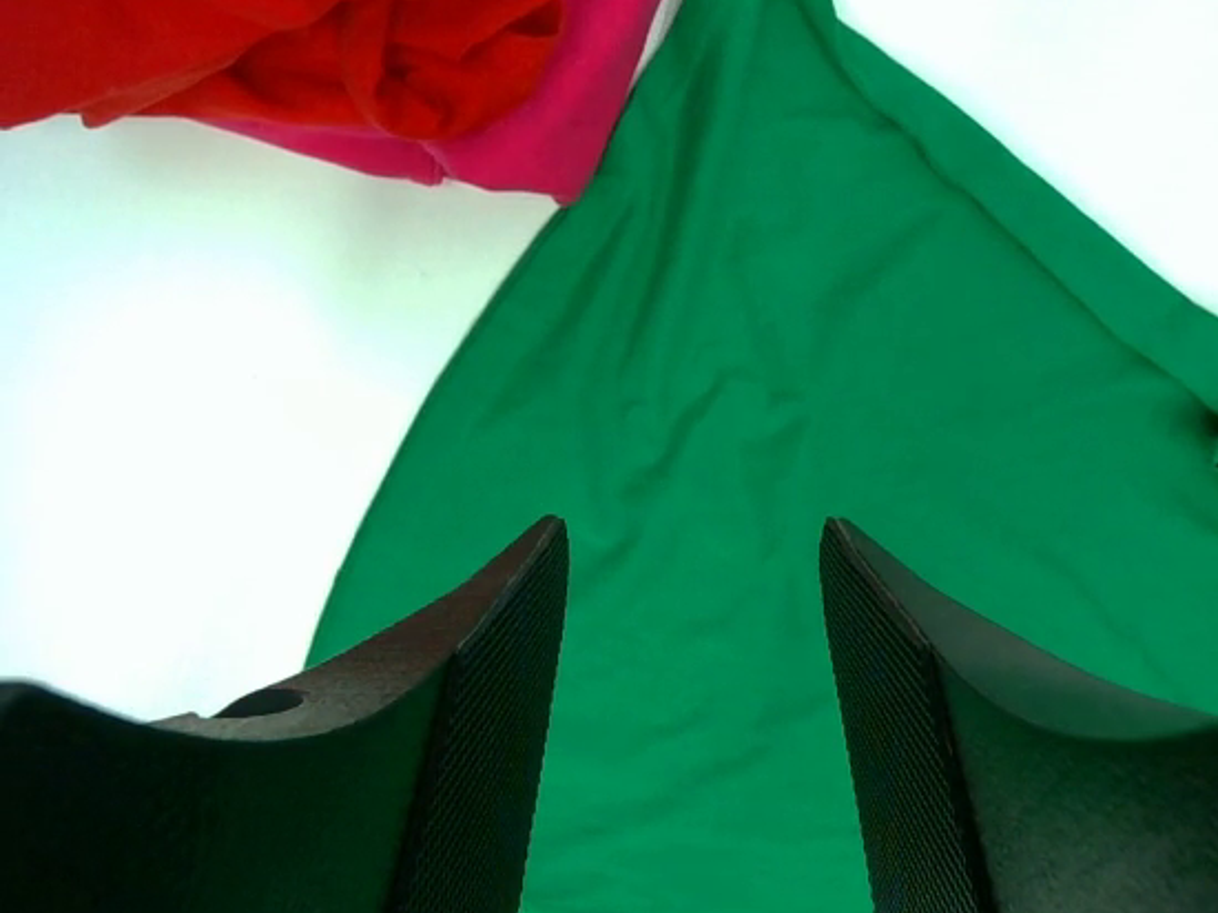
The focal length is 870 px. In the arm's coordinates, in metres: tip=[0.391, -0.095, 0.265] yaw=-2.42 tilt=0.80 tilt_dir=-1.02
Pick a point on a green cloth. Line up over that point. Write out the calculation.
Green cloth: at (813, 304)
Going straight down, the gripper lands at: (596, 424)
Offset right in the picture ≈ 0.100 m
Offset up in the picture ≈ 0.055 m
Picture right, in the arm's axes = (cos(yaw), sin(yaw)) = (cos(-2.42), sin(-2.42)) = (-0.751, -0.661)
Picture up, in the arm's axes = (-sin(yaw), cos(yaw)) = (0.661, -0.751)
Move = offset right × picture right + offset up × picture up = 0.100 × (-0.751, -0.661) + 0.055 × (0.661, -0.751) = (-0.039, -0.107) m
Target = tip + move = (0.391, -0.095) + (-0.039, -0.107) = (0.352, -0.202) m
Distance to move = √((-0.039)² + (-0.107)²) = 0.114 m
Lined up to begin with (within 0.02 m)? 0.114 ≥ 0.02, so no
